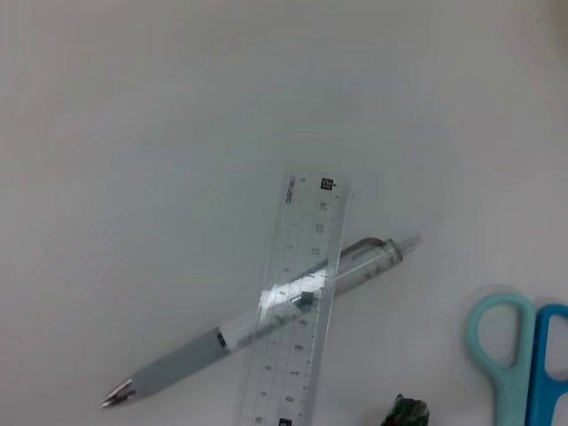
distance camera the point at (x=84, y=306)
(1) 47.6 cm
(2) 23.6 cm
(2)

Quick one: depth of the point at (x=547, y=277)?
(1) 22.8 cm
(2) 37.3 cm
(1)

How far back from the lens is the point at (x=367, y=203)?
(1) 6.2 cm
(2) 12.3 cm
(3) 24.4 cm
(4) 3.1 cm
(3)

